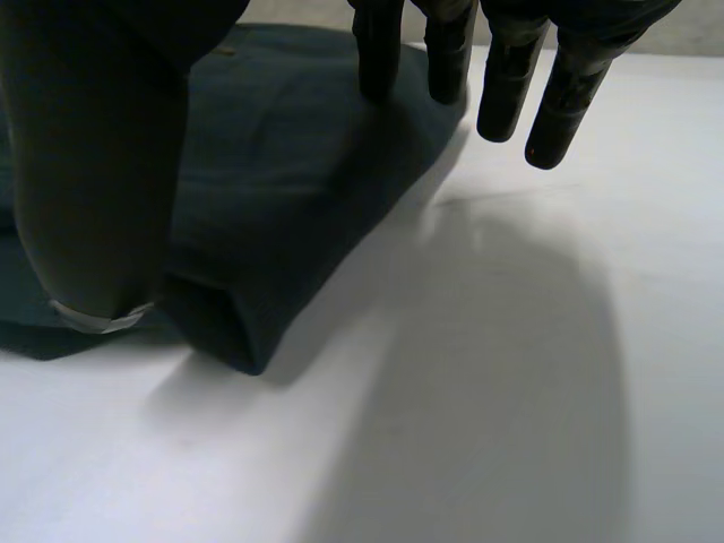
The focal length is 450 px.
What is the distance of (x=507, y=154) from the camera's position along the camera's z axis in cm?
26.2

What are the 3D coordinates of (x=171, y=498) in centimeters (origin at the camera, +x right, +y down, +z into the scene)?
(-4.5, 5.5, 10.6)

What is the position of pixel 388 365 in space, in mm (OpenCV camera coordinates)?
(9, 29, 132)

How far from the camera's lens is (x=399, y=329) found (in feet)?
0.472

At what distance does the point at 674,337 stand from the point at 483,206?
96mm

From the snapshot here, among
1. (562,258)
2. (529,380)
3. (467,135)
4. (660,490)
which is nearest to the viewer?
(660,490)

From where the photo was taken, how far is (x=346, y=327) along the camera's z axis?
0.145m

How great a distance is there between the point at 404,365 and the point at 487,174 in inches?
5.67

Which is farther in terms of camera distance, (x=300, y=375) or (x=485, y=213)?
(x=485, y=213)

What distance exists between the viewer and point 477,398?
0.122 m

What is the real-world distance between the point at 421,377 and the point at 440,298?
0.036 meters

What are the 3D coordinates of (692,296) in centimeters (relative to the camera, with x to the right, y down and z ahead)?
(11.8, 1.0, 15.6)

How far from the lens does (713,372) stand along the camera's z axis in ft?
0.420

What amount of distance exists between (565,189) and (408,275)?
0.367 feet

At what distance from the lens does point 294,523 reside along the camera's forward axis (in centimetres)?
10.1

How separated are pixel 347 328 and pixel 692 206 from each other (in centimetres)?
18.2

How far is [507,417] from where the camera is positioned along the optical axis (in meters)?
0.117

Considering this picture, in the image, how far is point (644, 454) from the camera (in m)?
0.108

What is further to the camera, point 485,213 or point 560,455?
point 485,213

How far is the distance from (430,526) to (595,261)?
122 mm

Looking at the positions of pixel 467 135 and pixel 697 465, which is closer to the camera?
pixel 697 465

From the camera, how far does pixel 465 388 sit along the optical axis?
0.125 metres

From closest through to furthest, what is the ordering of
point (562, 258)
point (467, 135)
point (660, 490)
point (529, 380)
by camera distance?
point (660, 490), point (529, 380), point (562, 258), point (467, 135)
